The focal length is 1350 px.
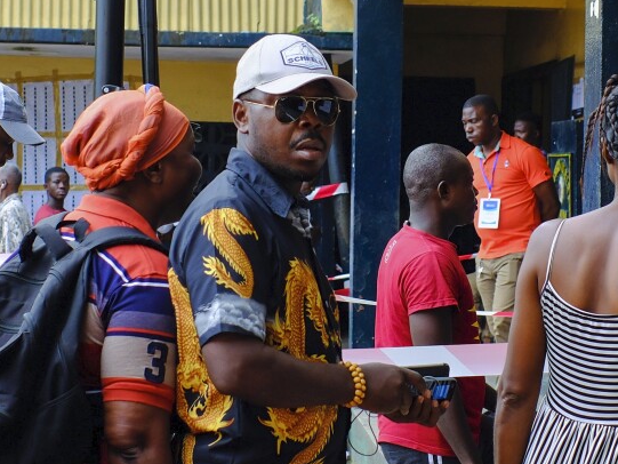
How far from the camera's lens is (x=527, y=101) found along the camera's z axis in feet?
47.4

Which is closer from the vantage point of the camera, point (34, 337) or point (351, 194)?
point (34, 337)

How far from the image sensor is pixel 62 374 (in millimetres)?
2772

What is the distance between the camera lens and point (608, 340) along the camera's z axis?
3.13m

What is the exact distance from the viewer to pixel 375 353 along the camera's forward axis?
15.6 ft

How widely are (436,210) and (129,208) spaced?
1.68 metres

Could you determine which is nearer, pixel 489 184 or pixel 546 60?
pixel 489 184

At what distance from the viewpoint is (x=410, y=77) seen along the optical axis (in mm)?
15869

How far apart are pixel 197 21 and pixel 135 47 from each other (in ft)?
2.17

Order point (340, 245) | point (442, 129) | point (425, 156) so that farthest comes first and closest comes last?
point (442, 129), point (340, 245), point (425, 156)

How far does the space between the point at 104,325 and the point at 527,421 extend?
117cm

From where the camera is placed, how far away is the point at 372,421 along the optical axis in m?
7.33

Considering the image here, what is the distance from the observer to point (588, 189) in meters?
4.69

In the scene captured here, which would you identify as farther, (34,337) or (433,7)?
(433,7)

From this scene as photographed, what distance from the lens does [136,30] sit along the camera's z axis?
42.7 feet

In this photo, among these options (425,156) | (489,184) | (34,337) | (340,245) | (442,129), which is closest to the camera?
(34,337)

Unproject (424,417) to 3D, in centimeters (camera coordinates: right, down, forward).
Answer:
(26, 41, 303)

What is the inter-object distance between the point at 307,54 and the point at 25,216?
7.76 meters

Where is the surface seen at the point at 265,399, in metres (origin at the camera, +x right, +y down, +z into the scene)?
(-0.09, 0.34, 2.78)

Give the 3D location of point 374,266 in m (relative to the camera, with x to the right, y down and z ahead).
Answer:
(0.51, 0.27, 10.59)

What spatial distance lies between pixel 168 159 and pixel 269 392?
62 cm

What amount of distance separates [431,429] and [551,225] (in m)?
1.36

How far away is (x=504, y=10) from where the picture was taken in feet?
50.1
